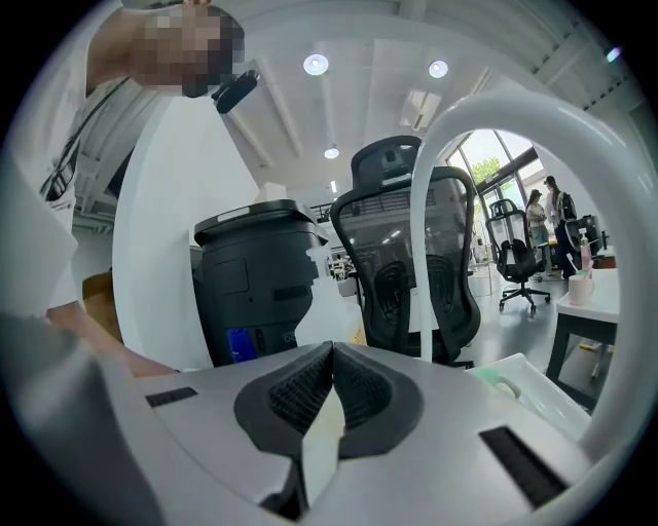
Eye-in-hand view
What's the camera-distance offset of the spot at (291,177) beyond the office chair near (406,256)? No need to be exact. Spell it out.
five hundred sixty-six centimetres
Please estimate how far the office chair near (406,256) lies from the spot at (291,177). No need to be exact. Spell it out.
seven hundred fifteen centimetres
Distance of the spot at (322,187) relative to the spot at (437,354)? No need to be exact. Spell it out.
seven hundred thirty-six centimetres
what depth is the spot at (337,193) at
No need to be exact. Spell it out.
six hundred seventy-five centimetres
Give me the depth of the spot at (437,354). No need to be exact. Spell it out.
forty-four centimetres
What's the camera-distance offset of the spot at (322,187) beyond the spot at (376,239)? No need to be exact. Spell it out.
six hundred ten centimetres
